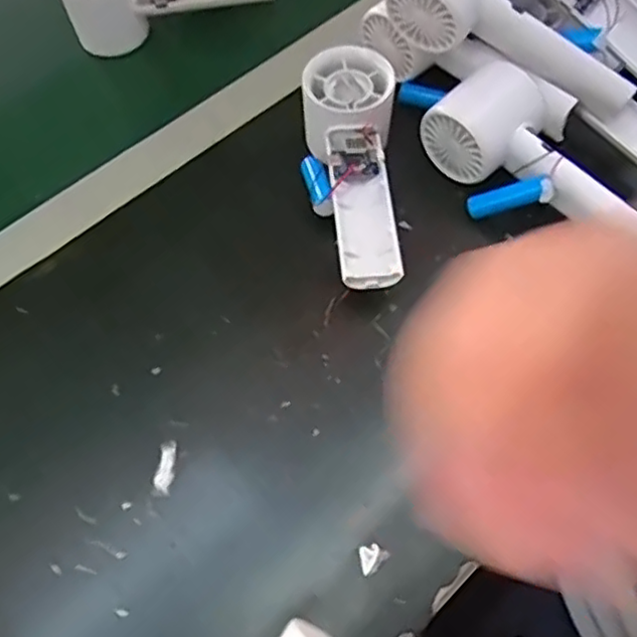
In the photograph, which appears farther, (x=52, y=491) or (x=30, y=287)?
(x=30, y=287)

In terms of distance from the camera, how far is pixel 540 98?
1.358 feet

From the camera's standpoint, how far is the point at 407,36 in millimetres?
426

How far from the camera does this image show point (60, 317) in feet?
1.298

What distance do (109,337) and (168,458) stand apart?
0.084 metres

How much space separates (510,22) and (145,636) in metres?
0.392

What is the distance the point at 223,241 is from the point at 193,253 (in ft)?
0.067

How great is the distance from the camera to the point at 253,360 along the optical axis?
0.383 m

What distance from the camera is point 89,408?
1.218 ft

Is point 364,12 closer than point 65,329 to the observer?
No

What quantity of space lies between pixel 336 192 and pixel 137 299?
5.37 inches

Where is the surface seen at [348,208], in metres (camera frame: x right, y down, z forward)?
(0.018, -0.066, 0.398)

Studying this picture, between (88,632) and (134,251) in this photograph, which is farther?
(134,251)

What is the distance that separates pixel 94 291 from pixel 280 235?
11.9cm

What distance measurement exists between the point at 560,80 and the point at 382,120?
110mm

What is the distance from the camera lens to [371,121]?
412 millimetres

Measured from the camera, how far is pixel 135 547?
0.336 meters

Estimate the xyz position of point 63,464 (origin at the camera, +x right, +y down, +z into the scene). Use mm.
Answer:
(-136, 78, 357)

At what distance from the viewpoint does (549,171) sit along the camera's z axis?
15.68 inches

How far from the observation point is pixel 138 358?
386 millimetres

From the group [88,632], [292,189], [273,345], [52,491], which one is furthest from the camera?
[292,189]

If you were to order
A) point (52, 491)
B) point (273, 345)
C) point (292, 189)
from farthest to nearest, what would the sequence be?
point (292, 189), point (273, 345), point (52, 491)

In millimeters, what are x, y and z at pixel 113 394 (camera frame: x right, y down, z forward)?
(-115, 43, 374)
